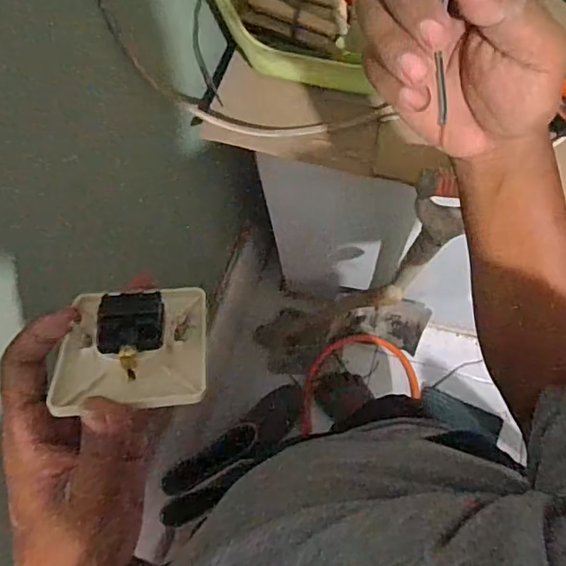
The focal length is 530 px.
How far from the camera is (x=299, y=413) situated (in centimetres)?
140.1

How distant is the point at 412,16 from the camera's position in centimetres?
21.4

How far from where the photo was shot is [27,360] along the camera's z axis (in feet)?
1.051

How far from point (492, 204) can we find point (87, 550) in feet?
0.978

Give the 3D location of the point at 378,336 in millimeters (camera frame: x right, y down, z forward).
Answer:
(256, 129, 1392)

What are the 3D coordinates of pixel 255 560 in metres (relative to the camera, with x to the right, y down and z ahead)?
(-0.014, 0.155, 0.333)

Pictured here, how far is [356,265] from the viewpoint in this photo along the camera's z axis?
1.074 metres

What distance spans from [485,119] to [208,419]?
1.143 metres

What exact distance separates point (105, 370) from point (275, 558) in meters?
0.142

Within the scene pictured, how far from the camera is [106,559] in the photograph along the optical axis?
32.4 cm

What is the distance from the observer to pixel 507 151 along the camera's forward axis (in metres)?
0.290

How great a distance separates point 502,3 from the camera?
0.701 ft

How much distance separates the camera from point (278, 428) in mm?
1389

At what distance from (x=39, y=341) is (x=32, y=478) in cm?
7.1

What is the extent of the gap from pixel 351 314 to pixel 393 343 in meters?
0.142

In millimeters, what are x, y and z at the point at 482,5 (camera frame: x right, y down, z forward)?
(90, -124, 212)

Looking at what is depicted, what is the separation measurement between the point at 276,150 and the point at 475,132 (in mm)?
432

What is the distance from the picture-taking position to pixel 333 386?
1411 millimetres
